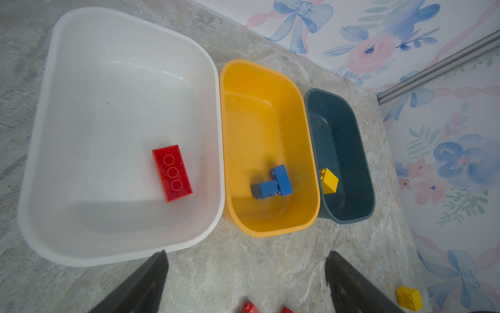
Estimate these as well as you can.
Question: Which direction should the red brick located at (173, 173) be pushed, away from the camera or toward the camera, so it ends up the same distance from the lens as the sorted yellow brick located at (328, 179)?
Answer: away from the camera

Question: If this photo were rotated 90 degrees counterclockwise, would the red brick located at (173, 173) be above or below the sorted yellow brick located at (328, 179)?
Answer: below

